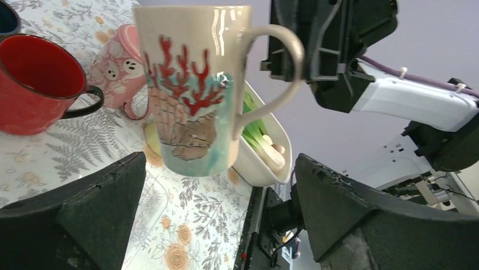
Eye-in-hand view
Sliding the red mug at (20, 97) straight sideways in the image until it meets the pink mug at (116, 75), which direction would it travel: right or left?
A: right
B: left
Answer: A
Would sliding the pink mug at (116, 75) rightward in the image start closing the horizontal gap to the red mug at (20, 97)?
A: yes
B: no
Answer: B
